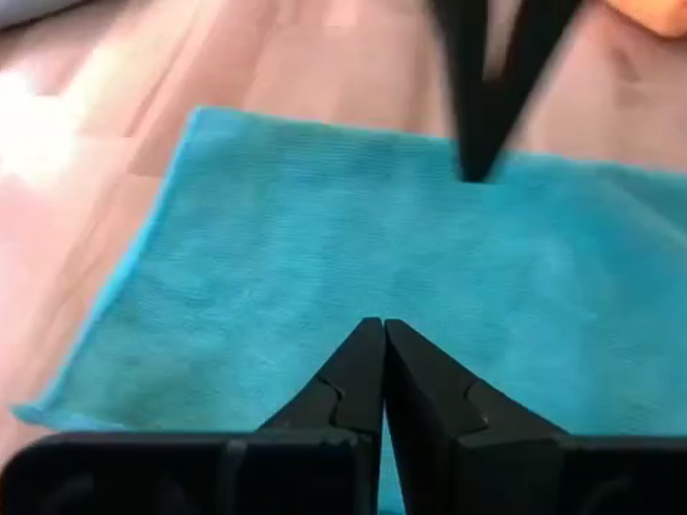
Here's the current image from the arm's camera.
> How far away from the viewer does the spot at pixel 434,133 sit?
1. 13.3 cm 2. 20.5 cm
2.
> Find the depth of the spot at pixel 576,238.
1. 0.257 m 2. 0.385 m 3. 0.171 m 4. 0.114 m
3.
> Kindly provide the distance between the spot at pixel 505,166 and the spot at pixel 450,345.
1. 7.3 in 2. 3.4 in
2.
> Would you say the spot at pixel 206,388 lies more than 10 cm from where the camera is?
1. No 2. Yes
2.
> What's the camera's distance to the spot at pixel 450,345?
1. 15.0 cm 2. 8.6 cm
1.
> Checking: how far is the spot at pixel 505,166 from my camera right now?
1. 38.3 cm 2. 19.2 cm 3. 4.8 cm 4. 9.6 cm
2.
